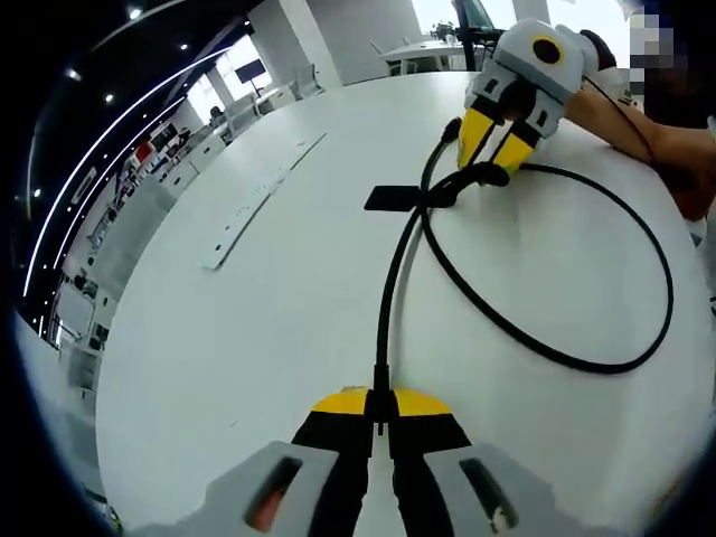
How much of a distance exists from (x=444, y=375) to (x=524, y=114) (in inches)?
8.03

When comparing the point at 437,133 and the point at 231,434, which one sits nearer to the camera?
the point at 231,434

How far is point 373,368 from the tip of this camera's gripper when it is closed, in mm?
10

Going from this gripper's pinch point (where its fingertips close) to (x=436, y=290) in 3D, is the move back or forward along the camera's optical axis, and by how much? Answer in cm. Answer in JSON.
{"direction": "forward", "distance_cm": 2.4}

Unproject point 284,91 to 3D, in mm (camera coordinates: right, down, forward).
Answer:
(-1125, -2239, 2058)

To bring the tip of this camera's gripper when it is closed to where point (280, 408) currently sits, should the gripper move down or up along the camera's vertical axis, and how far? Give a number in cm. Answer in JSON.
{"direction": "down", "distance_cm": 4.1}

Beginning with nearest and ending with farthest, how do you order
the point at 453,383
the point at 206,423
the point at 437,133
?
the point at 453,383 → the point at 206,423 → the point at 437,133

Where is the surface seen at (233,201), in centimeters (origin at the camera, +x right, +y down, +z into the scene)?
(-23.9, -12.2, 32.7)

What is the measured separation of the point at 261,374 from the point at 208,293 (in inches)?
5.47

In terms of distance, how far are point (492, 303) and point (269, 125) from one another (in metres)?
0.810

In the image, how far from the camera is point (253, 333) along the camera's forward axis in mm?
172

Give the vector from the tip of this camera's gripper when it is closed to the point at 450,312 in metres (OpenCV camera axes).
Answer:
(0.047, -0.028, 0.014)

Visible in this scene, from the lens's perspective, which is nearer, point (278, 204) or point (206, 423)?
point (206, 423)

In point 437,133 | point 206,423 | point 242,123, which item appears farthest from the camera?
point 242,123

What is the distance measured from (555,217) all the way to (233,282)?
30.9 cm

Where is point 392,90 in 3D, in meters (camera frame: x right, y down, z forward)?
(0.036, -0.448, 0.442)

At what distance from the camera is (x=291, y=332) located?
0.163m

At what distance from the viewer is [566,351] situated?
0.330 ft

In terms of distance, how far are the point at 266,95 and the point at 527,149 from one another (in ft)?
10.326

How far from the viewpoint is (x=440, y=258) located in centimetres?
15.4

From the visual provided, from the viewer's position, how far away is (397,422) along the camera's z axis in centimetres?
7.4

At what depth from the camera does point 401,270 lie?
6.48 inches

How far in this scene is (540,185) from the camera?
0.556 feet

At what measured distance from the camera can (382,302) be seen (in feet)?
0.472

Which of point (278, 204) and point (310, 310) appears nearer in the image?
point (310, 310)

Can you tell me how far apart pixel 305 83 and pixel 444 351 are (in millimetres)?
3527

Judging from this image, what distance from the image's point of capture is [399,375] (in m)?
0.127
